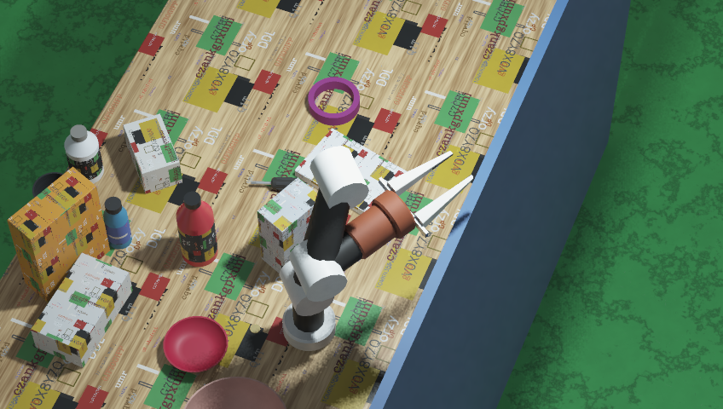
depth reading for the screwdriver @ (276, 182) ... 11.9 ft
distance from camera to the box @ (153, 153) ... 11.9 ft
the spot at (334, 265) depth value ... 10.3 ft
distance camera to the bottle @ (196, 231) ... 11.3 ft
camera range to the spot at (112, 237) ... 11.6 ft
